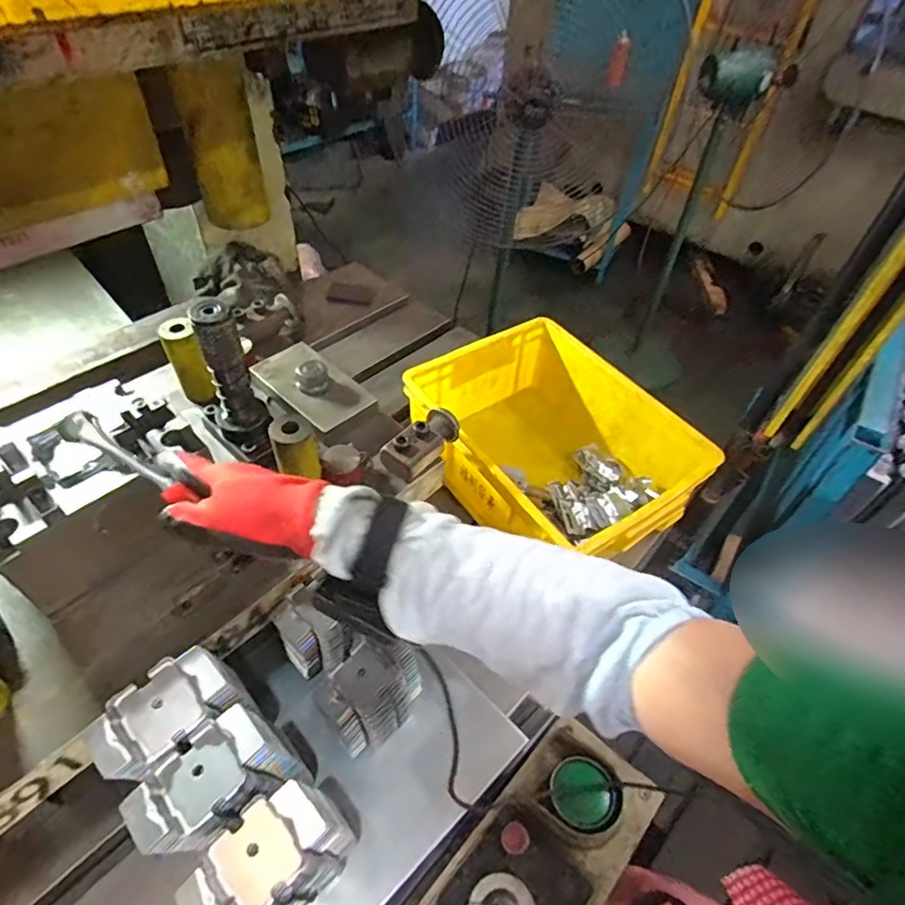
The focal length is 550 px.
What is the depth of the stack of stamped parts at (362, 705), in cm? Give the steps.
Edge pixels: (408, 646), (336, 733)
Actual span ≈ 10.8 cm
Span in the image = √((408 - 336)² + (733 - 646)²) = 113 px
Distance from the camera = focal length · actual span / span in the image = 550 · 10.8 / 113 = 52.6 cm
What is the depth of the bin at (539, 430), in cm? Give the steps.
Edge pixels: (432, 359), (661, 532)
Actual span ≈ 38.5 cm
Span in the image = √((661 - 432)² + (532 - 359)²) = 287 px
Distance from the camera = focal length · actual span / span in the image = 550 · 38.5 / 287 = 73.8 cm
